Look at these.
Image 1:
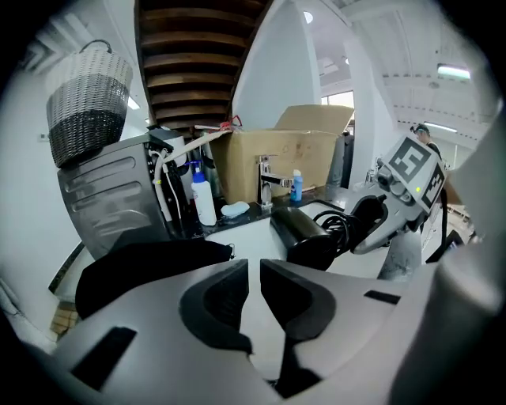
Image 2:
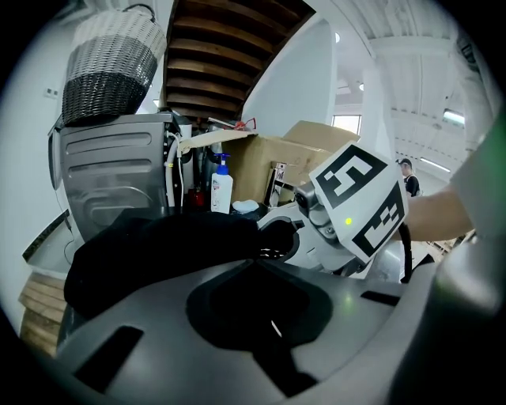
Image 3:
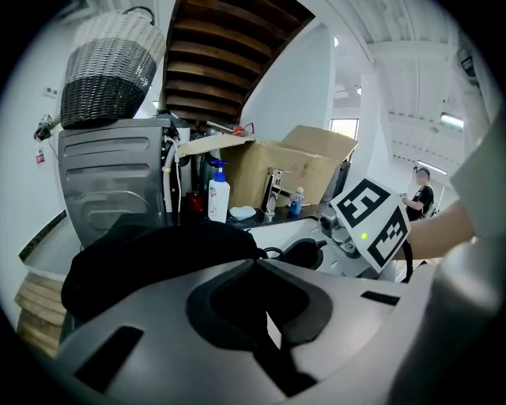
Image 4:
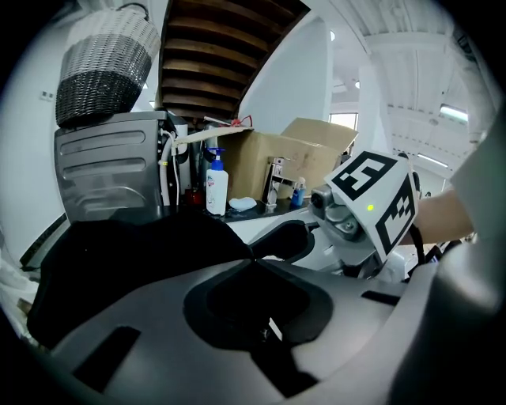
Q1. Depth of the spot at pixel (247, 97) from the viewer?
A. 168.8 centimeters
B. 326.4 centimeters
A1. A

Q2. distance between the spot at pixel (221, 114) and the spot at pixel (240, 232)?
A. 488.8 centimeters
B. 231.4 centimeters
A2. B

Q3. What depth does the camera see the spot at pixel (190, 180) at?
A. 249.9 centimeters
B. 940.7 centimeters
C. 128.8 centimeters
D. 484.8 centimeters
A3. C

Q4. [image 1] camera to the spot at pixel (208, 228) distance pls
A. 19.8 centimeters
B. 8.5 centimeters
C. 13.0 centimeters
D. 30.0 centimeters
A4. D

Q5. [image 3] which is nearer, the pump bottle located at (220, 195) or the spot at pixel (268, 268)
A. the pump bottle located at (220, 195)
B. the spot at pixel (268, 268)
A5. B

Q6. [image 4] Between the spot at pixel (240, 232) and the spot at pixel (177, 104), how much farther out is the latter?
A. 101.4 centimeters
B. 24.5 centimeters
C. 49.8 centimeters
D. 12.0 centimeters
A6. A

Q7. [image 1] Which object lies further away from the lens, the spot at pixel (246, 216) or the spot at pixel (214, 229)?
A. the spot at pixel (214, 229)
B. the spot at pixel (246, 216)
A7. B

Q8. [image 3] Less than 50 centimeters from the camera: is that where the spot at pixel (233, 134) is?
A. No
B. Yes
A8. A

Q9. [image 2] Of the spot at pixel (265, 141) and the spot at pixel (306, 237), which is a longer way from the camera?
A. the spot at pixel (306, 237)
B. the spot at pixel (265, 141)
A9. B

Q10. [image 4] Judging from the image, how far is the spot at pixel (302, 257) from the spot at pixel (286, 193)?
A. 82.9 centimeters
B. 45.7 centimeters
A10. B

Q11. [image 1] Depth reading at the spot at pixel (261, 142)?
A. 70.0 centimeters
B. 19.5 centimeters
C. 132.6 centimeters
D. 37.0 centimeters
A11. D

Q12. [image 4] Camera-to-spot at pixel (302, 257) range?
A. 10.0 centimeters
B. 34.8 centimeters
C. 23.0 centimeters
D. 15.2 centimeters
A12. A

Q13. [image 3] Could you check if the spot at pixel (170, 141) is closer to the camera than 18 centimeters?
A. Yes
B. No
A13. B

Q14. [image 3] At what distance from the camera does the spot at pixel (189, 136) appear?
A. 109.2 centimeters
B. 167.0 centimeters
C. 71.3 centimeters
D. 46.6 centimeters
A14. A

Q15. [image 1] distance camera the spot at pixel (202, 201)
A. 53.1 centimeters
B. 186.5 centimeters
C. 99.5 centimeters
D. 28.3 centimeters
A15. D

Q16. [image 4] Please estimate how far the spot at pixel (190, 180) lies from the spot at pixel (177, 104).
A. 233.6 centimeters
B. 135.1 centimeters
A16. B

